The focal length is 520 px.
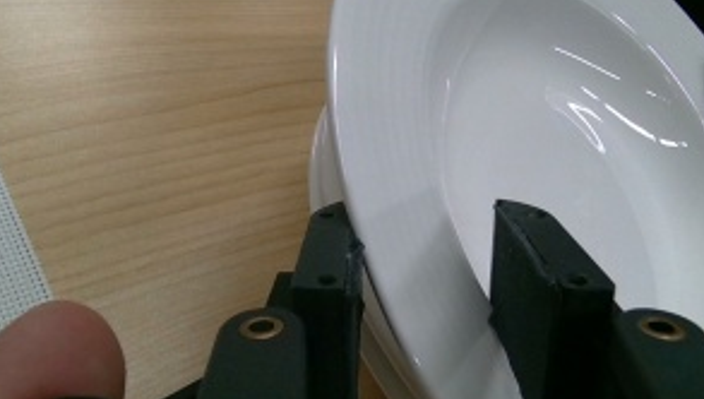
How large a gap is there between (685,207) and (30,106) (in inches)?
9.50

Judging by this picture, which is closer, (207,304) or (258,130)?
(207,304)

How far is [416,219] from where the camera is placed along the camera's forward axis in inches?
3.92

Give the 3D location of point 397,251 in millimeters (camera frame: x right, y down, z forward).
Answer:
(8, 9, 94)

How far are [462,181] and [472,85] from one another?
0.04 m

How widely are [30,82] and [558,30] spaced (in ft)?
0.62

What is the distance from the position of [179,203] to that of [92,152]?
1.26 inches

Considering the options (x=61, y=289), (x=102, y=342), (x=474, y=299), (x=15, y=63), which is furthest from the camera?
(x=15, y=63)

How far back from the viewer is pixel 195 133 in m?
0.20

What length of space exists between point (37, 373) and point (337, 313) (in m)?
0.04

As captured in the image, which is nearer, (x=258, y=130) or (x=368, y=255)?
(x=368, y=255)

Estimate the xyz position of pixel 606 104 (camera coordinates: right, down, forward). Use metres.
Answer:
(0.101, -0.038, 0.203)

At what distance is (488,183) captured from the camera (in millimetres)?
168

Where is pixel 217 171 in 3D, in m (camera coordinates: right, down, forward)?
(-0.047, -0.010, 0.189)

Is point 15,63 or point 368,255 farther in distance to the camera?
point 15,63

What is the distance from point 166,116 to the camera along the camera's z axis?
0.20 metres

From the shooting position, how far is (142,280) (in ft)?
0.50

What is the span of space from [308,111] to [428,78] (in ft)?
0.32

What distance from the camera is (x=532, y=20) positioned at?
19.3 cm

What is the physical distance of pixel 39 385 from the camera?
0.214 ft

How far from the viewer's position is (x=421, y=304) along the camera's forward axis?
0.09 meters

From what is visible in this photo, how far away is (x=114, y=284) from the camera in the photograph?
0.15 m

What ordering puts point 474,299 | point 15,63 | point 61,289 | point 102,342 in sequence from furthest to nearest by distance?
point 15,63 → point 61,289 → point 474,299 → point 102,342
